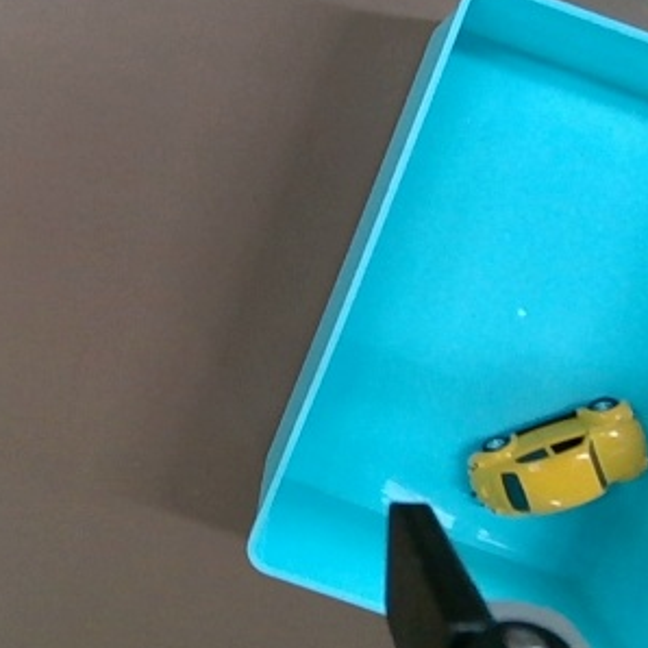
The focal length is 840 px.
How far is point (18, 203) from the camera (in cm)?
51.9
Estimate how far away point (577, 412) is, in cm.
51.5
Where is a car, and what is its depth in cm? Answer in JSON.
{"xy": [549, 466], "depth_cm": 48.7}
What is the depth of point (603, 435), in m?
0.489
